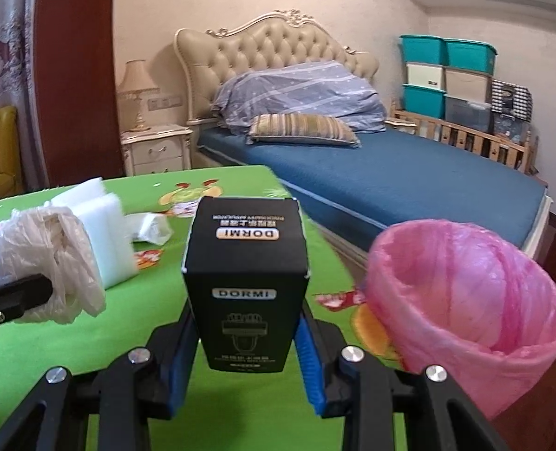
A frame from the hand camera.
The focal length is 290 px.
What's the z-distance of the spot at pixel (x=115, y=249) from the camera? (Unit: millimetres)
approx. 213 millimetres
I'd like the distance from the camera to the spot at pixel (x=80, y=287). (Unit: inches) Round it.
approx. 5 inches
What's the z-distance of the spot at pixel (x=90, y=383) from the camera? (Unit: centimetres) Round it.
approx. 6 centimetres
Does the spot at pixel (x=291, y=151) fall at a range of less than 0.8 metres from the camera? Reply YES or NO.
NO
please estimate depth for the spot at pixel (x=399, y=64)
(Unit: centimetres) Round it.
approx. 289 centimetres
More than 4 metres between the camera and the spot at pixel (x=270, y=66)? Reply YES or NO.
NO
